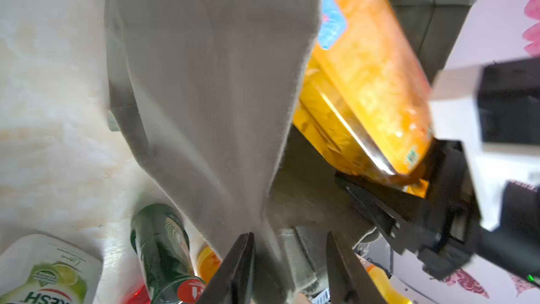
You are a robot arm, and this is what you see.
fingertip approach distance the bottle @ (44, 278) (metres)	0.048
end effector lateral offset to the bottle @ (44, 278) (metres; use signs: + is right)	-0.219
